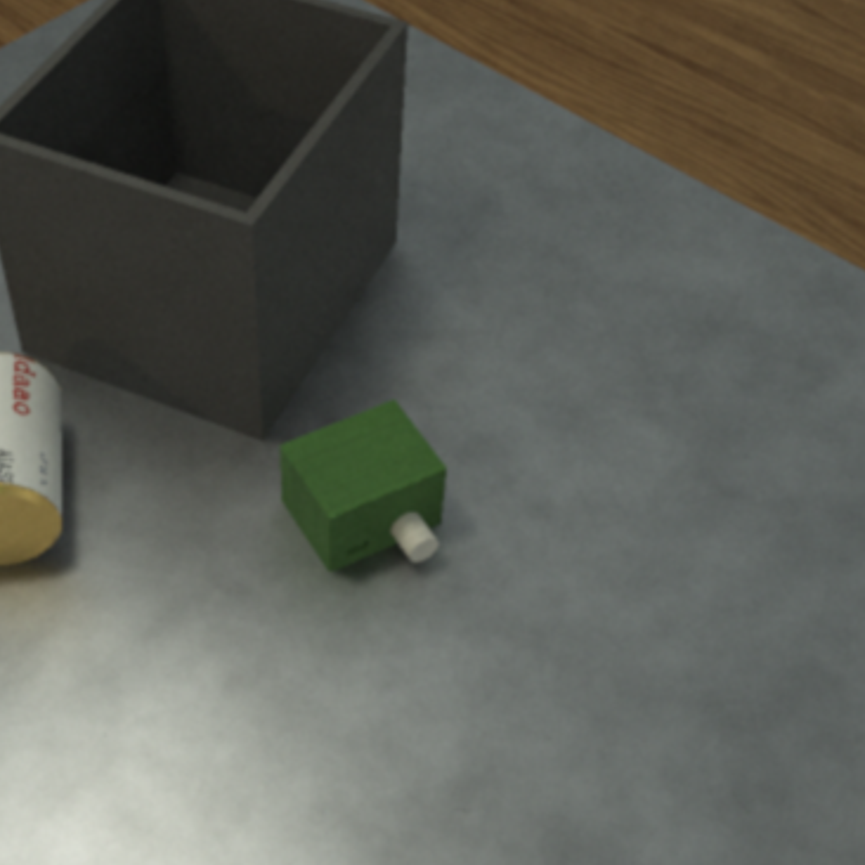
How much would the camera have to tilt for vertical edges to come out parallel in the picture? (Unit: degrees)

49

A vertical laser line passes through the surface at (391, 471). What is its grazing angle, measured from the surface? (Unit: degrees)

90

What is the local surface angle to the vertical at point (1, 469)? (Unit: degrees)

76

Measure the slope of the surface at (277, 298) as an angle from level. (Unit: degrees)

90

